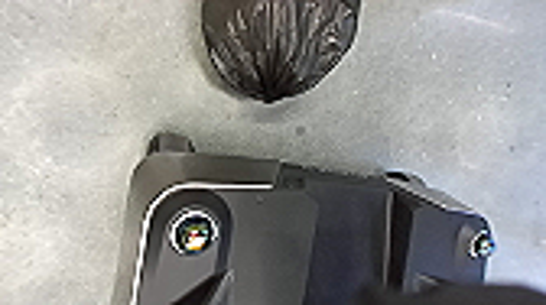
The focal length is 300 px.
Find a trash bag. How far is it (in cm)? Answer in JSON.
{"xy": [281, 40], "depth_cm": 43.9}
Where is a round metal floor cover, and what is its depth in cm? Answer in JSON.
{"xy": [193, 228], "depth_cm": 33.6}
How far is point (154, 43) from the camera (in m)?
0.556
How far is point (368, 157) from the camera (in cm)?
80.4
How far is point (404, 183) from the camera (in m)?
0.608
